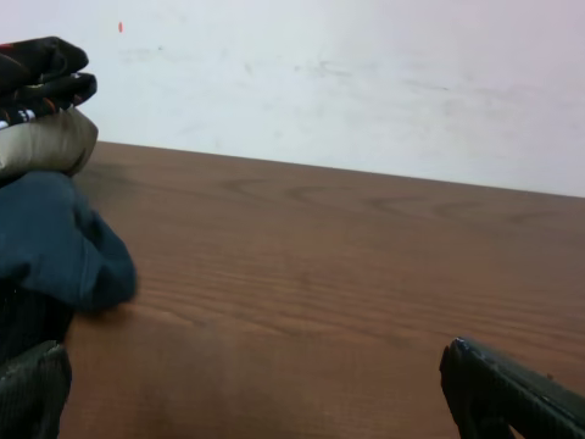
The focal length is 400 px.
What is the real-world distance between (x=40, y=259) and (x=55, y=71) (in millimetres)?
160

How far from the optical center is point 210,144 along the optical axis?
0.593 metres

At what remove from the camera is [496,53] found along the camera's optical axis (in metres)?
0.551

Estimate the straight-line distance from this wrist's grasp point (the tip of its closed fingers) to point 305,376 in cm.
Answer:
21.2

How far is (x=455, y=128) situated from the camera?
0.600 metres

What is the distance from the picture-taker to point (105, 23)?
50.2 cm

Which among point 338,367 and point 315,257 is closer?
point 338,367

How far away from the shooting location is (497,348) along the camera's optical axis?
349 millimetres

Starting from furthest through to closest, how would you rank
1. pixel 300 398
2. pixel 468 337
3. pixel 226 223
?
pixel 226 223 → pixel 468 337 → pixel 300 398

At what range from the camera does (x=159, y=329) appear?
30.1 centimetres

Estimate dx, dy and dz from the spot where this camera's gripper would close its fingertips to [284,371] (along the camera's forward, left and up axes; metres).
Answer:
(0.196, -0.003, -0.078)

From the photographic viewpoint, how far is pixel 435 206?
561 mm

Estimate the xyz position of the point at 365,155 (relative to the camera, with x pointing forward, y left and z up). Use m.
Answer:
(0.614, -0.108, 0.097)

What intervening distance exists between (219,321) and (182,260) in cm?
8.6

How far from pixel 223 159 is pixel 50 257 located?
39.3 centimetres

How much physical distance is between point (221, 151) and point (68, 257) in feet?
1.303

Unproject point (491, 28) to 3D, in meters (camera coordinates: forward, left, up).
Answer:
(0.535, -0.257, 0.248)

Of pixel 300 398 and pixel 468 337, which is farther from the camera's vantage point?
pixel 468 337

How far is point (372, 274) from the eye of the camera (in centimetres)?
40.8

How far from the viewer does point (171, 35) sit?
1.689ft

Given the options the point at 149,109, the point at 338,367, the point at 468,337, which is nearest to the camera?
the point at 338,367

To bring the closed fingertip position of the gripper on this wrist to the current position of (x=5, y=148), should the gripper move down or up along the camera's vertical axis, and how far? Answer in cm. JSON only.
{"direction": "up", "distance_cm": 8.2}

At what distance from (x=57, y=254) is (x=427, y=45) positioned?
515mm

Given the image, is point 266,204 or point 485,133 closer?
point 266,204

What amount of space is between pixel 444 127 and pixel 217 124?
332mm

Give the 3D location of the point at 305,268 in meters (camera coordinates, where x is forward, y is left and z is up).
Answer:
(0.397, -0.012, -0.049)

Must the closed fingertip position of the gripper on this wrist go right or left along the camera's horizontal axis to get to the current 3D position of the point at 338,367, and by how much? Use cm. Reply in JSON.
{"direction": "right", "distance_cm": 4.3}
